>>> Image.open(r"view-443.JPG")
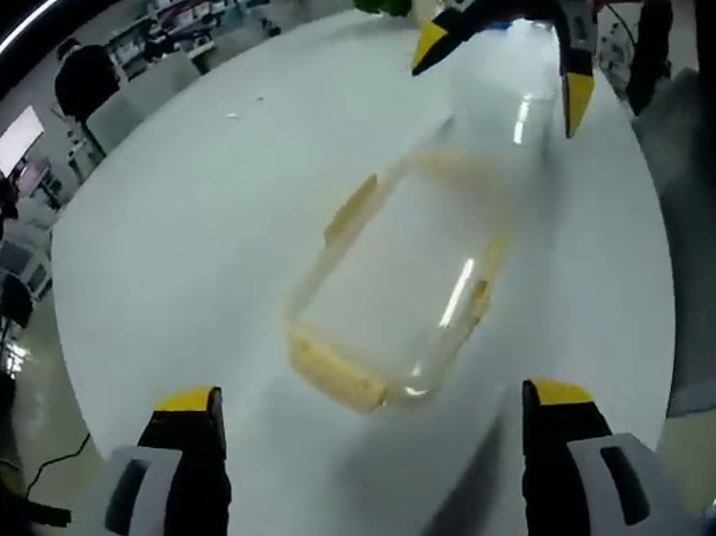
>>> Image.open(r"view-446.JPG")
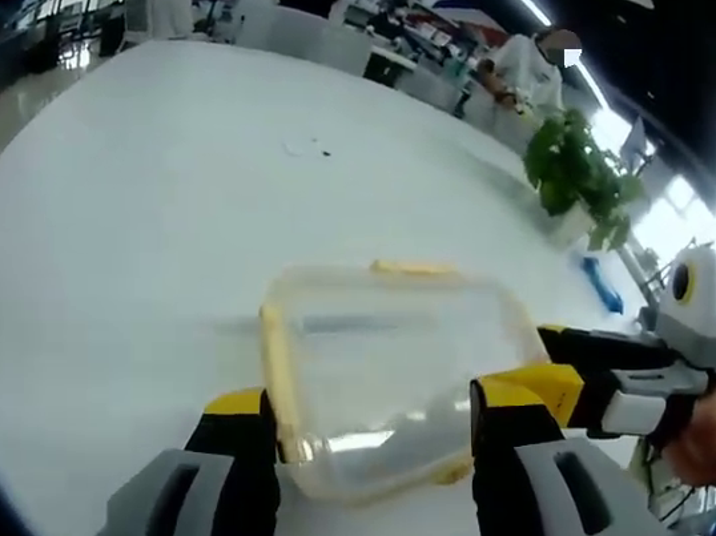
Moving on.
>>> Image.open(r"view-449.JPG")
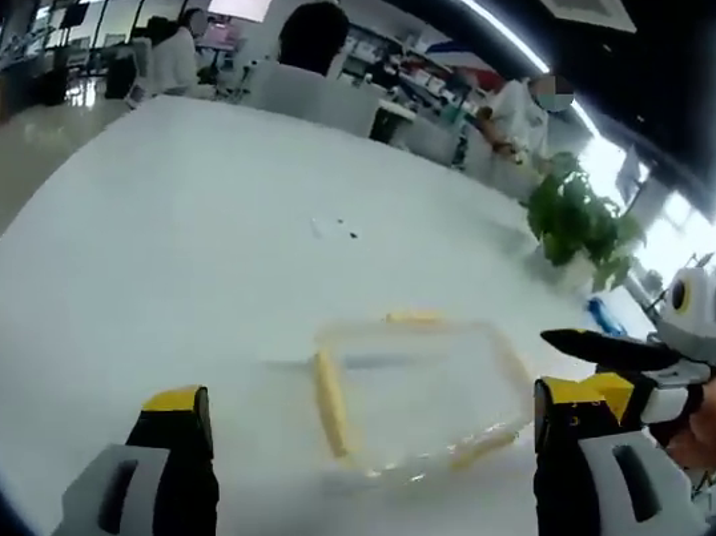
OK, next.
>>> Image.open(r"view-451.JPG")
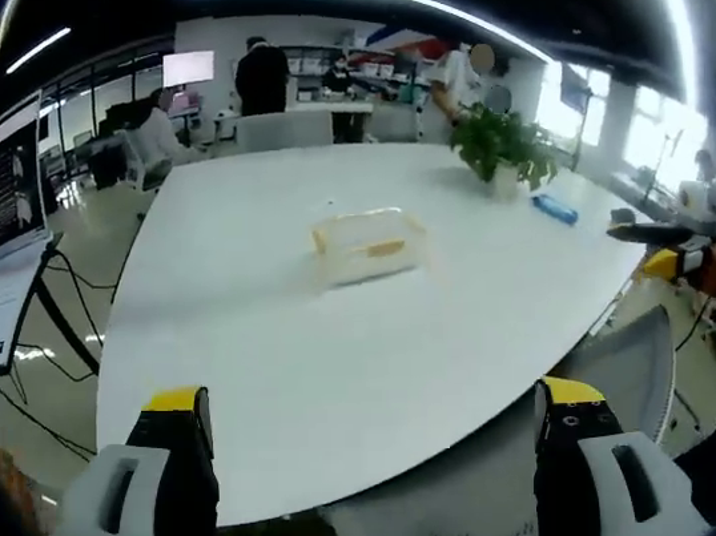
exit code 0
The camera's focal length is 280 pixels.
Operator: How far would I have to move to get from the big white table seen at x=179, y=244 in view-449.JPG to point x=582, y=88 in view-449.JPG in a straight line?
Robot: It's about 561.5cm.
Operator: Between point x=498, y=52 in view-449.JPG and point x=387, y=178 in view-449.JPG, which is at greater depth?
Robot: Point x=498, y=52 in view-449.JPG is the more distant one.
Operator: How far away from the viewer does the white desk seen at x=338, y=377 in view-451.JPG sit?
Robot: 31.9cm or so.
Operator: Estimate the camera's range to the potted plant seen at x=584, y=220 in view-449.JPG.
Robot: The depth is 47.7cm.
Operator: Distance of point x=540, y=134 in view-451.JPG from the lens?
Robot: Point x=540, y=134 in view-451.JPG sits about 73.5cm away.
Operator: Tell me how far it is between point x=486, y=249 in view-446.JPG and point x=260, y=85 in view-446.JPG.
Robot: roughly 48.3cm
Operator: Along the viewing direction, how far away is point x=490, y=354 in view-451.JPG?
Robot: Somewhere near 34.9cm.
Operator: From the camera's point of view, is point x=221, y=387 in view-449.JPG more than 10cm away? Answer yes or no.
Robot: yes
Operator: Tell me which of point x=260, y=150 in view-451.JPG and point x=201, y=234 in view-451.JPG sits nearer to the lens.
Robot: That's point x=201, y=234 in view-451.JPG.
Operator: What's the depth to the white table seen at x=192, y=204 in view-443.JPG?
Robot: I'd estimate 27.5cm.
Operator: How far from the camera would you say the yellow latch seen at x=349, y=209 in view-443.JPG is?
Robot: Roughly 22.2cm.
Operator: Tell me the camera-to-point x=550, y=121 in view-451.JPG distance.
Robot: Roughly 420.4cm from the viewpoint.
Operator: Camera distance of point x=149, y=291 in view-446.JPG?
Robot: Around 15.1cm.
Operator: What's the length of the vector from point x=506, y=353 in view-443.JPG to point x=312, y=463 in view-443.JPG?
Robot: Straight line: 13.0cm.
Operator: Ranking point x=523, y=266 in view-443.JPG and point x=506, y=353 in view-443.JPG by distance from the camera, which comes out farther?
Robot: Point x=523, y=266 in view-443.JPG is deeper.
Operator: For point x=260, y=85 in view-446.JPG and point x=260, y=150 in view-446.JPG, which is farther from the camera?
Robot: It's point x=260, y=85 in view-446.JPG.
